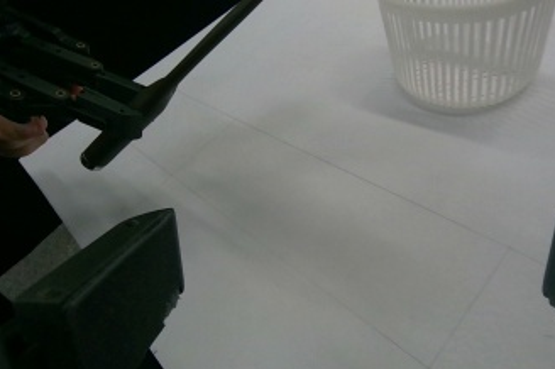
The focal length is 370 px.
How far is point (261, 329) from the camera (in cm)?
24.8
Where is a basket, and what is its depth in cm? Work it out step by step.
Position in the image: (464, 51)
Opposite edges: (391, 56), (542, 56)
Size in pixels = 542 − 391 = 151 px
Physical size ≈ 11.8 cm
Depth = focal length × physical size ÷ size in pixels = 370 × 11.8 ÷ 151 = 28.9 cm
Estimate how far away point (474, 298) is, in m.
0.222
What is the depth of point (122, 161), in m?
0.419
